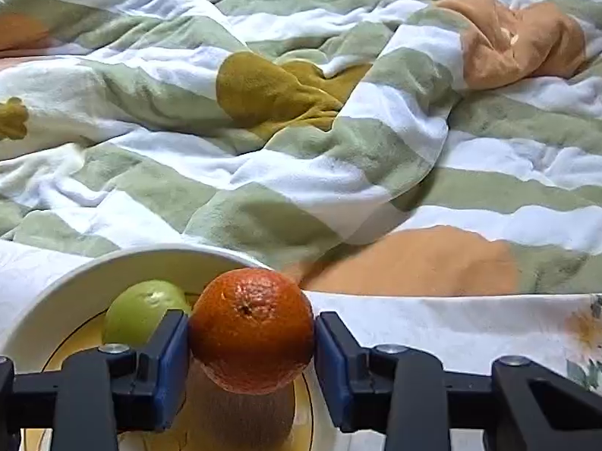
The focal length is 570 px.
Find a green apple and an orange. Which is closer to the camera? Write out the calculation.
Green apple: at (132, 317), depth ~ 26.9 cm
Orange: at (250, 321), depth ~ 12.8 cm
Comparison: 12.8 < 26.9
Closer: orange
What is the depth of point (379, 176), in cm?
53.8
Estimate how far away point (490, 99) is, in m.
0.661
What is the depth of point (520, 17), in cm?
71.2
